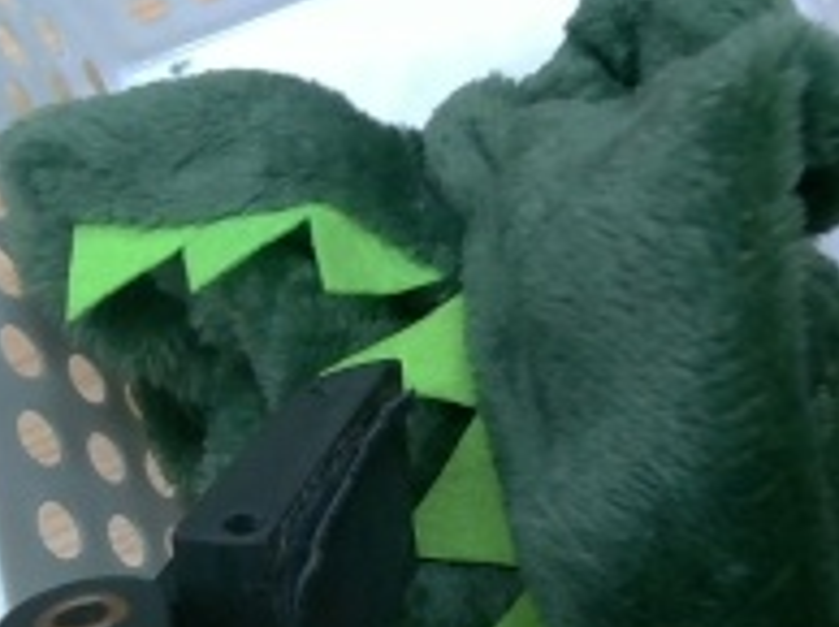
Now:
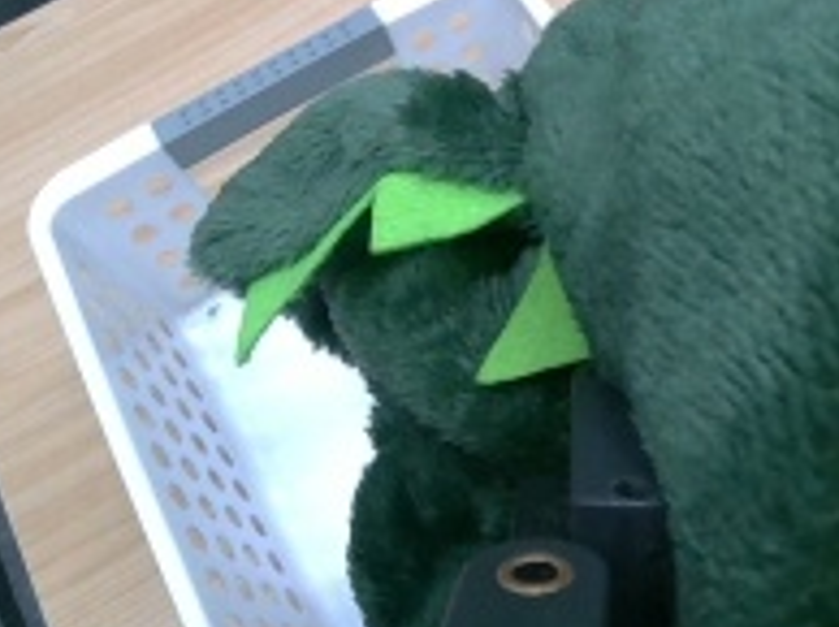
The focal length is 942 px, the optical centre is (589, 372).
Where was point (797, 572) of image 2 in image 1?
moved
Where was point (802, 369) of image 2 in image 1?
moved
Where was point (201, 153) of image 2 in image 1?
out of view
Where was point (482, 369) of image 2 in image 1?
moved
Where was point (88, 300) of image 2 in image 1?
out of view
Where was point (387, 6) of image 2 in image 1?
out of view
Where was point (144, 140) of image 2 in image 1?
out of view
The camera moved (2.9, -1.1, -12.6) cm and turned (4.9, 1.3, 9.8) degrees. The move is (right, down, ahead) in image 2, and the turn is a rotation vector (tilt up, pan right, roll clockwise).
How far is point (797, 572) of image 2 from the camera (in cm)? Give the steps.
Same point in image 1: it moved, so can't triangulate
Estimated depth ~ 7.4 cm
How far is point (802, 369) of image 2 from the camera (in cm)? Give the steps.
Same point in image 1: it moved, so can't triangulate
Estimated depth ~ 7.3 cm
